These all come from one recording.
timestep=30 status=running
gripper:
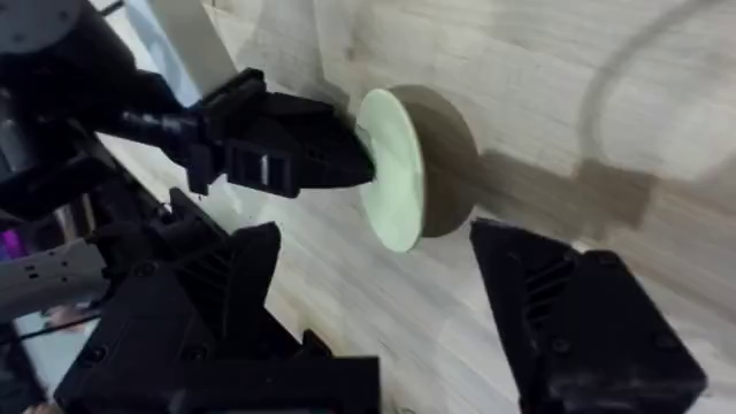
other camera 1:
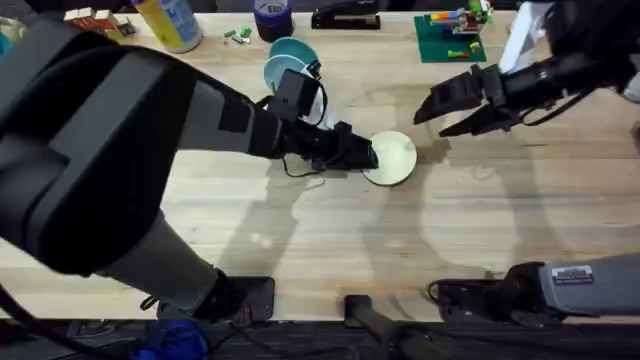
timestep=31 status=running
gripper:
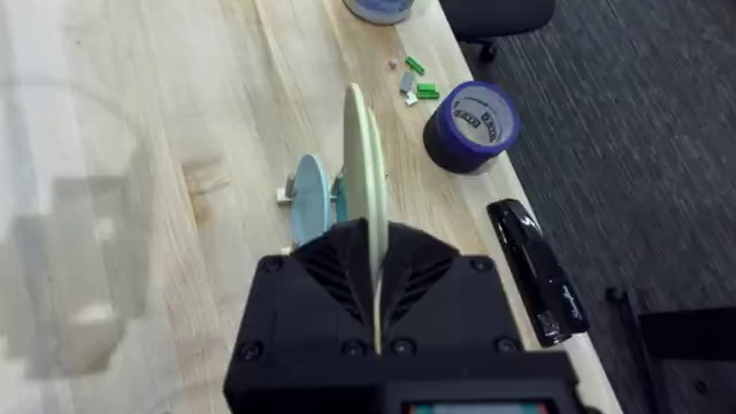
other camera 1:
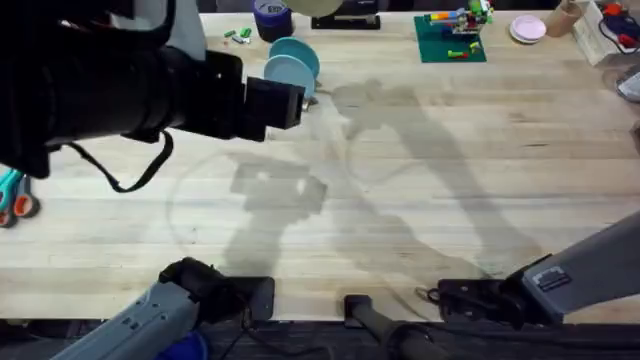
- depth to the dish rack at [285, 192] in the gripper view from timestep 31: 47.9cm
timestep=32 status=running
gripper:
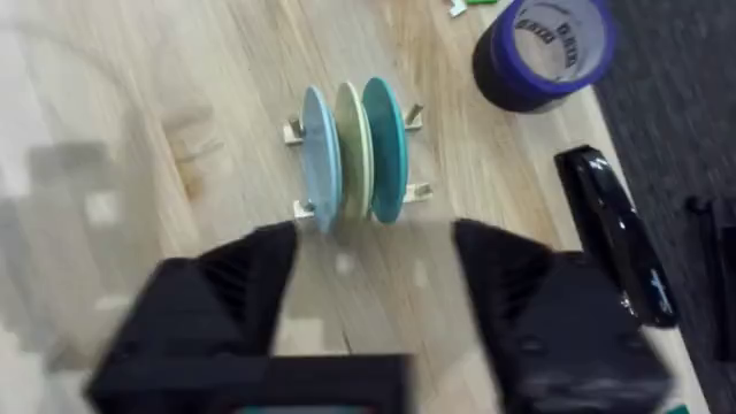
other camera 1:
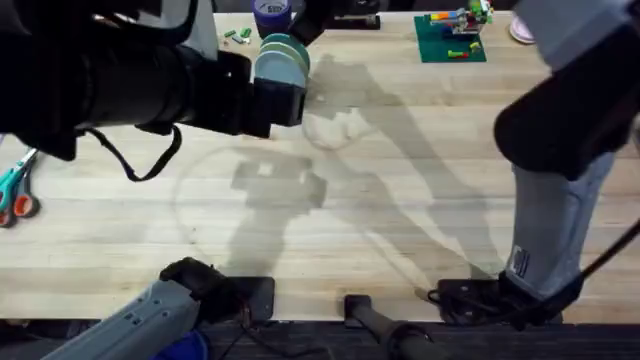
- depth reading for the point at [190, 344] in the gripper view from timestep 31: 41.6cm
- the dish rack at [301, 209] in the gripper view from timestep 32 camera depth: 37.7cm
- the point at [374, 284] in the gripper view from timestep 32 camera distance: 39.3cm
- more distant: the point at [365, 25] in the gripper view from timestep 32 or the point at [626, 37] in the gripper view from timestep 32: The point at [626, 37] in the gripper view from timestep 32
